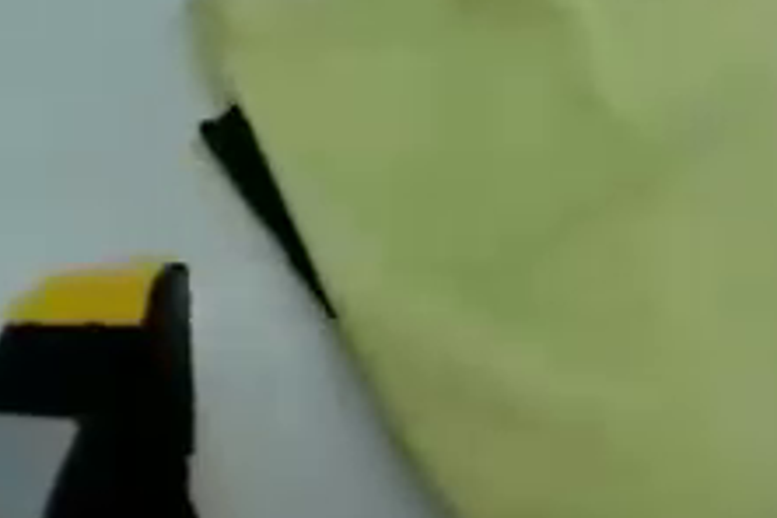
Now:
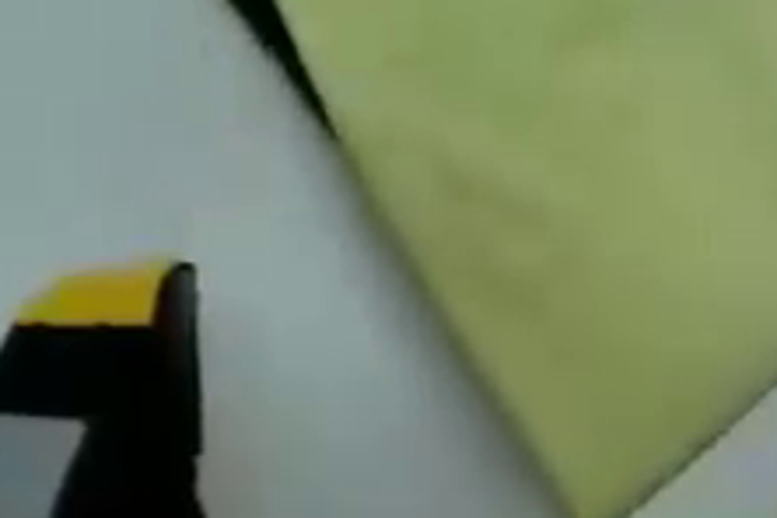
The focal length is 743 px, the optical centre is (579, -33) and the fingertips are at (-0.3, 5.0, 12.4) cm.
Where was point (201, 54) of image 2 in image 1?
[188, 196]
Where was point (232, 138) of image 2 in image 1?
[224, 281]
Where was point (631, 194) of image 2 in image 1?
[655, 374]
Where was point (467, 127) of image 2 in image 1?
[482, 309]
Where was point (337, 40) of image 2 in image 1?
[337, 207]
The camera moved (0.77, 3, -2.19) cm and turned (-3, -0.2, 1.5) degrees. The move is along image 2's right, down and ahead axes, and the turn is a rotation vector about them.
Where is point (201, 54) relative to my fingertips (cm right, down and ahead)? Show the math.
Same point in image 1: (188, 196)
Lens distortion: too large to triangulate
Depth by eye ≈ 16.7 cm
Right of the camera ≈ -9.4 cm
Down from the camera ≈ 2.2 cm
Offset = (right, down, depth) − fingertips = (-9.4, 2.2, 16.7) − (-0.3, 5.0, 12.4) = (-9.1, -2.8, 4.3) cm
If I closed now, would that point be between the fingertips? no
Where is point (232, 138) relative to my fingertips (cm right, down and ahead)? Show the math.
Same point in image 1: (224, 281)
Lens distortion: too large to triangulate
Depth by eye ≈ 15.4 cm
Right of the camera ≈ -7.9 cm
Down from the camera ≈ 3.9 cm
Offset = (right, down, depth) − fingertips = (-7.9, 3.9, 15.4) − (-0.3, 5.0, 12.4) = (-7.6, -1.1, 3.0) cm
If I closed now, would that point be between the fingertips? no
